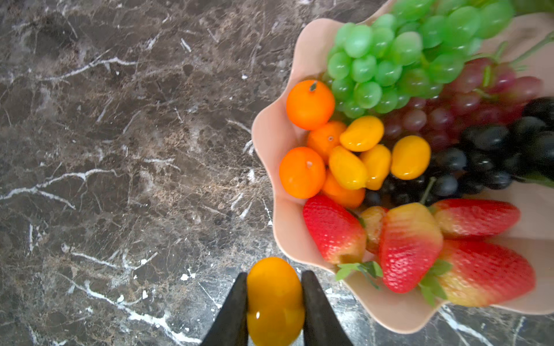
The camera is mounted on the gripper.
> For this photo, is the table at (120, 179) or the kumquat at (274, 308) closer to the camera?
the kumquat
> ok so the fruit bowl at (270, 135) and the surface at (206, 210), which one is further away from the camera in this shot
the surface at (206, 210)
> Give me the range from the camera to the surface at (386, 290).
about 5.8 inches
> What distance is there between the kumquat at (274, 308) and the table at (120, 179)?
about 12.1 inches
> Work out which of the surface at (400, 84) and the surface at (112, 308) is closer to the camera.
the surface at (400, 84)
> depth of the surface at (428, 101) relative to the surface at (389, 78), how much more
about 1.3 inches
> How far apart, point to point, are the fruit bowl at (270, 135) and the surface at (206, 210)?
about 5.2 inches
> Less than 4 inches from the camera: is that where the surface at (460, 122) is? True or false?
false
